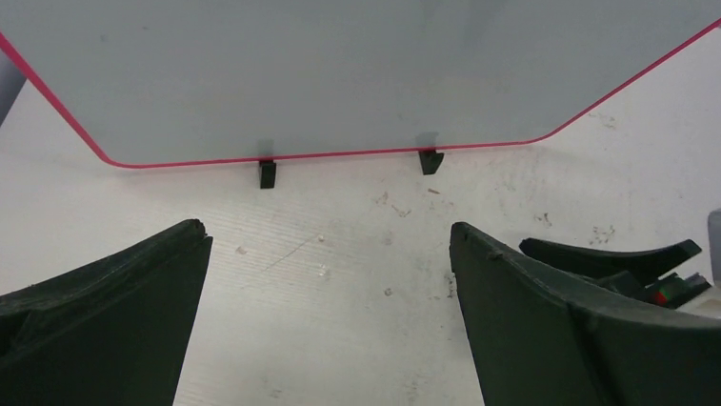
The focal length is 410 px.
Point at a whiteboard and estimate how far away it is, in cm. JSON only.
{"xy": [212, 55], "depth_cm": 23.0}
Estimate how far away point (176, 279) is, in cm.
12.1
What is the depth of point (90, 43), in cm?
20.9
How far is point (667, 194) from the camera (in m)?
0.47
